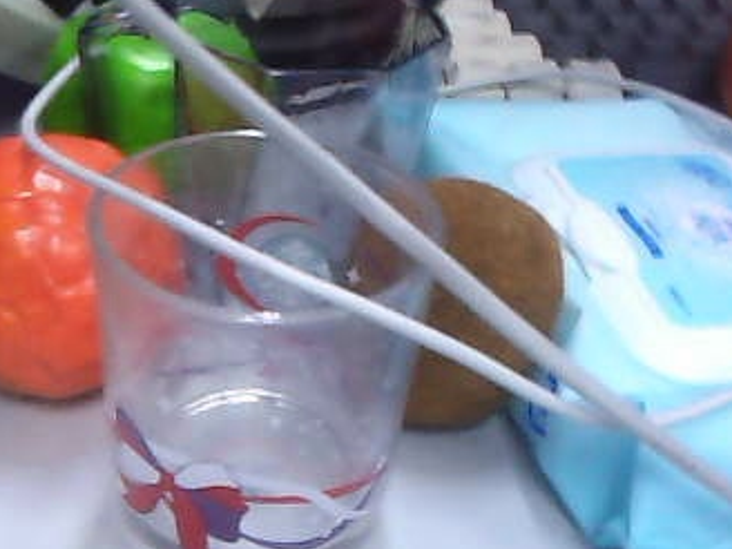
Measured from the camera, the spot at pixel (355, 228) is 26 centimeters away.
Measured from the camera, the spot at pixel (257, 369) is 21 centimeters away.
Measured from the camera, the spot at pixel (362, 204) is 21 centimeters away.
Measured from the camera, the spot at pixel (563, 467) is 27 centimeters away.
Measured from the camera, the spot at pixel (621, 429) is 24 centimeters away.
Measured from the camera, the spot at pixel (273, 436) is 22 centimeters away.
